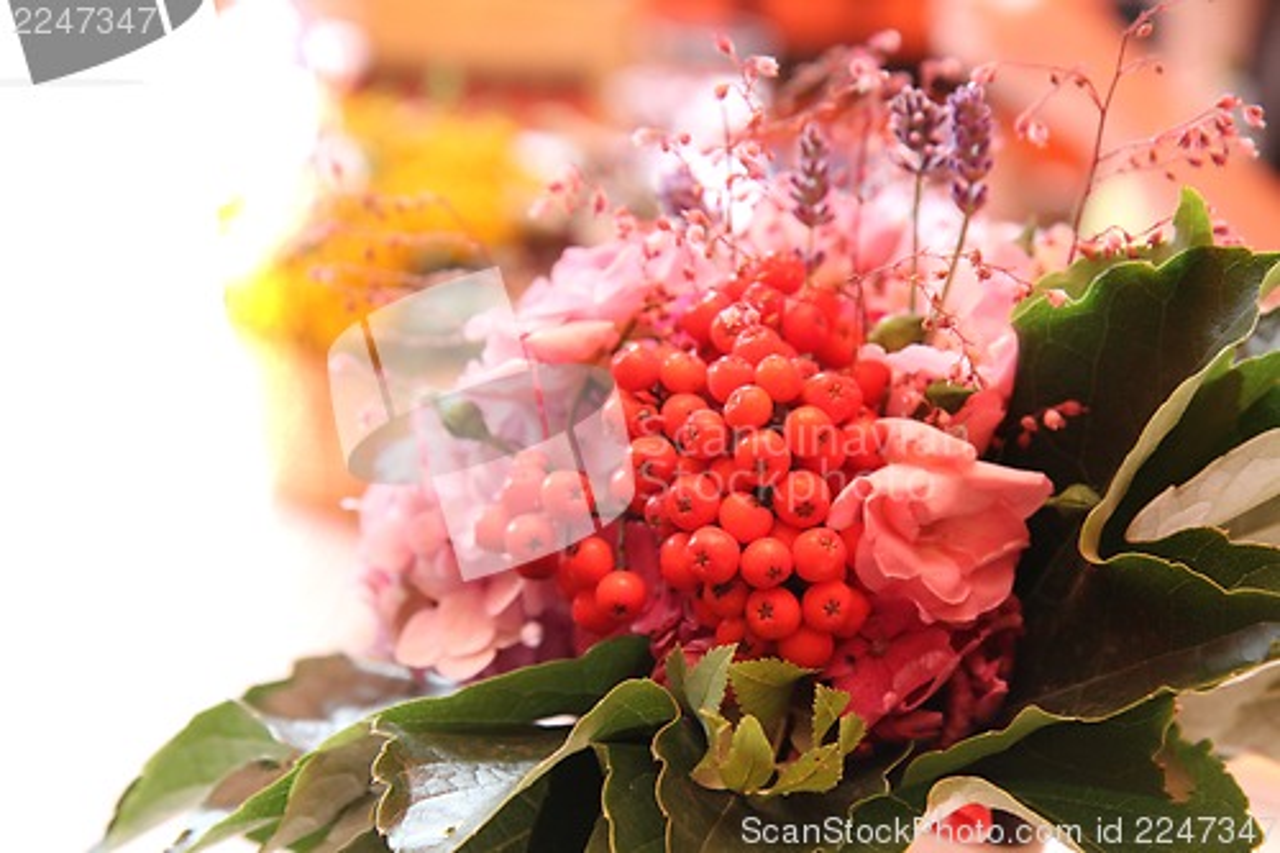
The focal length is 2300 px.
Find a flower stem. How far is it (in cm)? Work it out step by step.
Position in the image: (1096, 147)
Edges: (1068, 262), (1127, 29)
Apparent span = √((1127 - 1068)² + (262 - 29)²) = 240 px
True span ≈ 4.4 cm
Distance from the camera = focal length · true span / apparent span = 2300 · 4.4 / 240 = 42.2 cm
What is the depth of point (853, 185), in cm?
47.2
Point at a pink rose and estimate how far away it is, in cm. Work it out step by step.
Position in the image: (938, 523)
Edges: (876, 434), (1009, 593)
Apparent span = √((1009 - 876)² + (593 - 434)²) = 207 px
True span ≈ 3.6 cm
Distance from the camera = focal length · true span / apparent span = 2300 · 3.6 / 207 = 40.0 cm
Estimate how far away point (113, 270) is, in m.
0.554
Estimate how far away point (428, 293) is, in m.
0.461
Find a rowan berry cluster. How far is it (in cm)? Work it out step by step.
Position in the image: (738, 467)
Edges: (692, 610), (800, 262)
Apparent span = √((800 - 692)² + (610 - 262)²) = 364 px
True span ≈ 6.3 cm
Distance from the camera = focal length · true span / apparent span = 2300 · 6.3 / 364 = 39.8 cm
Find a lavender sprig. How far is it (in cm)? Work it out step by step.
Position in the image: (968, 165)
Edges: (940, 311), (974, 83)
Apparent span = √((974 - 940)² + (311 - 83)²) = 231 px
True span ≈ 4.2 cm
Distance from the camera = focal length · true span / apparent span = 2300 · 4.2 / 231 = 41.8 cm
